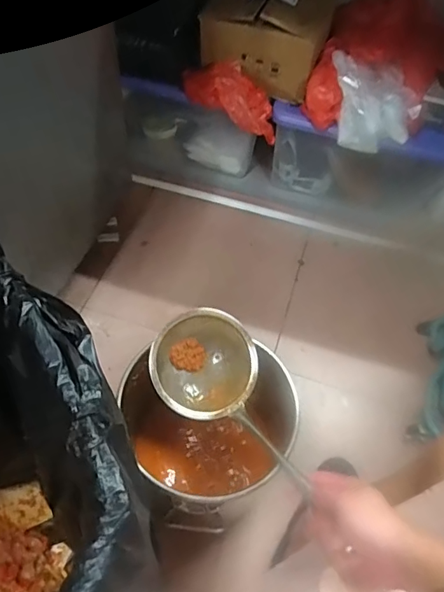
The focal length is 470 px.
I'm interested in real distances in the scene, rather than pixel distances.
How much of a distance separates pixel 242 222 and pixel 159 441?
72.5 cm

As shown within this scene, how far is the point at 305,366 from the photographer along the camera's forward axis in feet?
3.766

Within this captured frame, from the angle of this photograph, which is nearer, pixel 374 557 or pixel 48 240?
pixel 374 557

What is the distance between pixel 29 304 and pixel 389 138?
1.011m

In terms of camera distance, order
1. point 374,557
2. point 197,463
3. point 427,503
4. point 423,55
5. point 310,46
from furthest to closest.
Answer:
point 423,55 → point 310,46 → point 197,463 → point 427,503 → point 374,557

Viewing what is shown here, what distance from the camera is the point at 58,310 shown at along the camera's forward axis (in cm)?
52.5

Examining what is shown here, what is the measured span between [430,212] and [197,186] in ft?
2.269

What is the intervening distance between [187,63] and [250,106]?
205mm

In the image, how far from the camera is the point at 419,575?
0.412 metres

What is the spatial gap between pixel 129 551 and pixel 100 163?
917 millimetres

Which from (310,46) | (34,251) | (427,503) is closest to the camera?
(427,503)

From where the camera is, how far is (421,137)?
1.214 metres

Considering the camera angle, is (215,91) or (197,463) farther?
(215,91)

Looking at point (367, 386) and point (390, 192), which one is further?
point (390, 192)

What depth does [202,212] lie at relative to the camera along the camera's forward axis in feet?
4.493

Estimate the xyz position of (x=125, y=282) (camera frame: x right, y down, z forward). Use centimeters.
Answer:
(-26.4, -3.6, 128.6)

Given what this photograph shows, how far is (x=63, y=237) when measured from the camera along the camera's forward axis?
1.055 m

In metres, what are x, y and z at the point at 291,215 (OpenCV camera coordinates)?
(0.214, -0.247, 1.442)

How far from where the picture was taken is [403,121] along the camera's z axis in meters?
1.166

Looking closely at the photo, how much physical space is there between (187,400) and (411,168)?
988 millimetres

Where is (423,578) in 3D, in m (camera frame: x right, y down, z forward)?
(0.176, 0.246, 0.409)

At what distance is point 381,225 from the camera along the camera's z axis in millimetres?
1394

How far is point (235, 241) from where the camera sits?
1.367m
